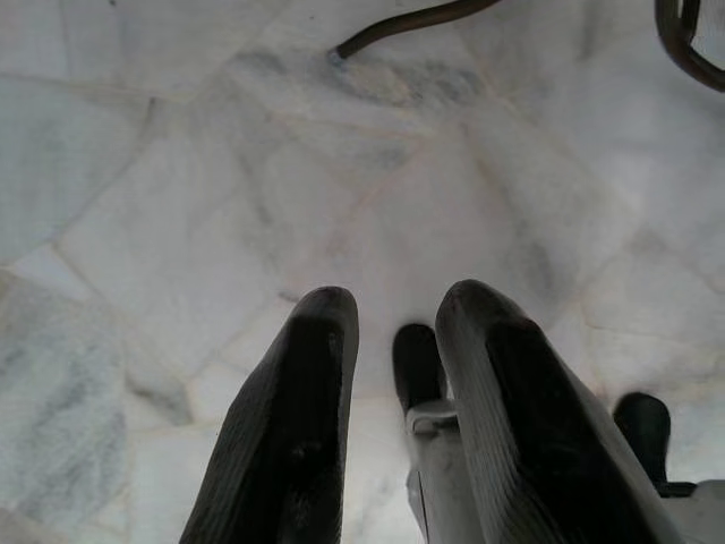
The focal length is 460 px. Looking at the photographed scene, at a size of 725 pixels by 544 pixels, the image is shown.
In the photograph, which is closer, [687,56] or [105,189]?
[687,56]

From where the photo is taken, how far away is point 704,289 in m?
0.64

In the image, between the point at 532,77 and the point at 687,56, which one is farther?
the point at 532,77

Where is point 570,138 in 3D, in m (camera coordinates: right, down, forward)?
(0.306, -0.197, 0.680)

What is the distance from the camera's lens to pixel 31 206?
769mm

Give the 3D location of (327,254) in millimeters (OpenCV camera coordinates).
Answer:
(-56, -25, 696)

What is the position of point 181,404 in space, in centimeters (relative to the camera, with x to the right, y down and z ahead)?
(-27.8, 20.1, 69.5)

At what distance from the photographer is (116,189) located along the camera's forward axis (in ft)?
2.46

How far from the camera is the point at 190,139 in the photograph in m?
0.74

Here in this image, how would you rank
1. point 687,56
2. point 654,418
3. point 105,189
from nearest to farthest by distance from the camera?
point 687,56 < point 654,418 < point 105,189

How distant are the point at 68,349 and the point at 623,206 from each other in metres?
0.87

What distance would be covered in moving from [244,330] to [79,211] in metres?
0.35

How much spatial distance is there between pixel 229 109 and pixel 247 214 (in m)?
0.18

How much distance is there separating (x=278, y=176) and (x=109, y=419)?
456 mm

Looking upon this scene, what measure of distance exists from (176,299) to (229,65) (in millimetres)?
393

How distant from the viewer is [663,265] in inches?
25.65

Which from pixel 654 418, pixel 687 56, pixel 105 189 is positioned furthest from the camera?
pixel 105 189

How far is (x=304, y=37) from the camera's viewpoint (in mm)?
740

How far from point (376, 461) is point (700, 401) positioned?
45.9cm

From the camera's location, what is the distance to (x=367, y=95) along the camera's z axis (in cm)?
71.4

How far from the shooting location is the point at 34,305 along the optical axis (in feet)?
2.40

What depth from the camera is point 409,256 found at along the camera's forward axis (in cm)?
68.2

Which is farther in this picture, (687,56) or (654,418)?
(654,418)
